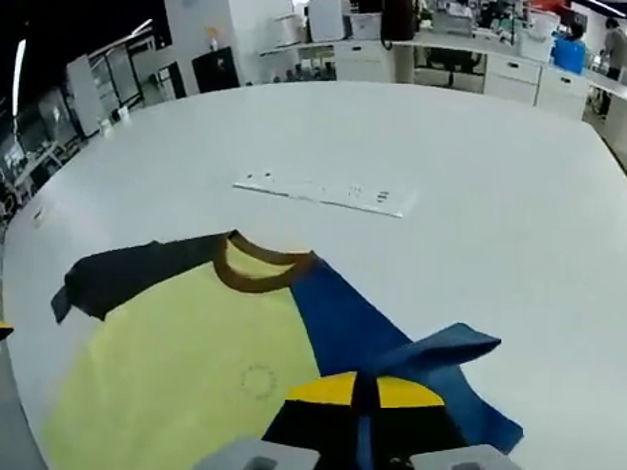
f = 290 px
Of the two, the surface at [381, 300] and the surface at [334, 39], the farther is the surface at [334, 39].
Along the camera's viewing axis, the surface at [260, 27] is 2.3m out.
The camera's distance to the surface at [262, 153] comes out to 0.5m.
The camera sees the surface at [457, 255] at a depth of 0.3m.
